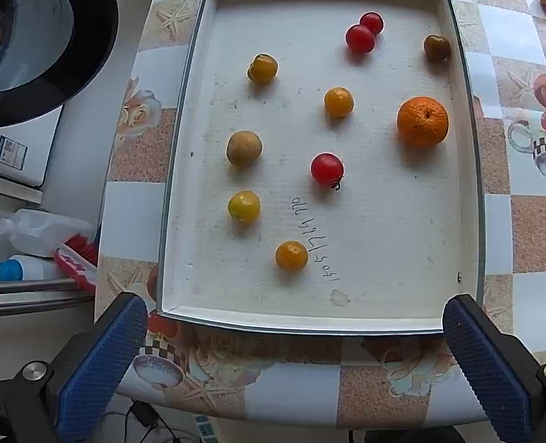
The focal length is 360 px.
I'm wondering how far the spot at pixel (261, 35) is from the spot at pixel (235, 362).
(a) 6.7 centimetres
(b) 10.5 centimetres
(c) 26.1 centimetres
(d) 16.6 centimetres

(c)

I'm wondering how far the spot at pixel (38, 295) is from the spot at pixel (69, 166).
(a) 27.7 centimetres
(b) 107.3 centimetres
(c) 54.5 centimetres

(c)

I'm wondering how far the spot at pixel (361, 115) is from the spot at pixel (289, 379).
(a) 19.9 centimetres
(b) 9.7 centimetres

(a)

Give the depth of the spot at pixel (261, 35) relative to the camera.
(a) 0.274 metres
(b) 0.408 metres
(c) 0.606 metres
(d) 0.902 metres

(a)

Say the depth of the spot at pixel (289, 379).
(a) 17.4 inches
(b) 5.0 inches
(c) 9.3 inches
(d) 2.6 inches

(c)

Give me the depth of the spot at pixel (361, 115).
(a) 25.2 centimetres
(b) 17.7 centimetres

(a)

